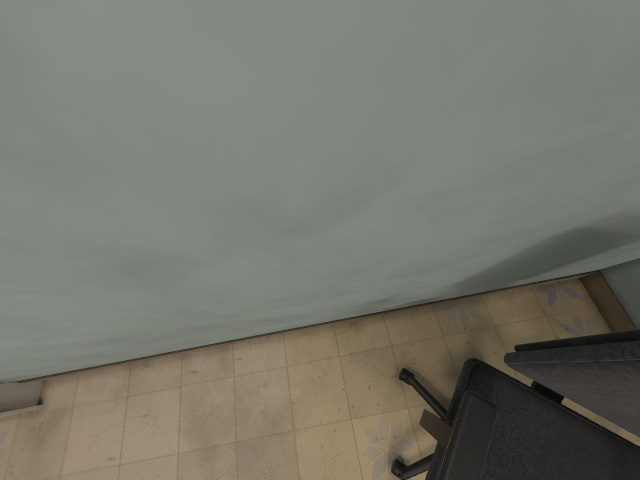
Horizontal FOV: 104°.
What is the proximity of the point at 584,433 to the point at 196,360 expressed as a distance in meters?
1.34

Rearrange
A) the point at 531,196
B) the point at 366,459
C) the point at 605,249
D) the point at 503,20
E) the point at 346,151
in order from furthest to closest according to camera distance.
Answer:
the point at 366,459 → the point at 605,249 → the point at 531,196 → the point at 346,151 → the point at 503,20

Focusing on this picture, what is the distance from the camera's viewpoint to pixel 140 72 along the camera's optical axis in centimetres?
9.3

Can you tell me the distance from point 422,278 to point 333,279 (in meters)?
0.25

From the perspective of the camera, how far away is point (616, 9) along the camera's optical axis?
10.2 cm

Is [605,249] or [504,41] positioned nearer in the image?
[504,41]

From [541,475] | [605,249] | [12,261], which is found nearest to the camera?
[12,261]

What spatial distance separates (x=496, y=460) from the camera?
0.60 m

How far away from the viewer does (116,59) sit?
0.09 m

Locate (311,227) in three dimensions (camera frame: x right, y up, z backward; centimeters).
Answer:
(-0.8, 1.2, -23.4)

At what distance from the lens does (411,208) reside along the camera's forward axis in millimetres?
235

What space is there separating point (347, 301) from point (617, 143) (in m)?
0.56

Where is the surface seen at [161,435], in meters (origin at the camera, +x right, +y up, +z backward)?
(-0.664, -0.820, -1.050)

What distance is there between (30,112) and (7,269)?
0.19m

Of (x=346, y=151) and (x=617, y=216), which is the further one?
(x=617, y=216)

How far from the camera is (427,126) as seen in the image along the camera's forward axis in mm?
143

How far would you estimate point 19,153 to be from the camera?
0.374 feet

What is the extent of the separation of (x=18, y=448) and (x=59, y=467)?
0.715 ft

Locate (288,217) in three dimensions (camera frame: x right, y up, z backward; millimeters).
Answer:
(-26, 19, -210)

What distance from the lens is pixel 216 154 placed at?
135mm

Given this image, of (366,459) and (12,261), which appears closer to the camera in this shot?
(12,261)

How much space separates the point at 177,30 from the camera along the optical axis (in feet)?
0.27

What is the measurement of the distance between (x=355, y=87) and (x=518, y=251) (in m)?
0.53
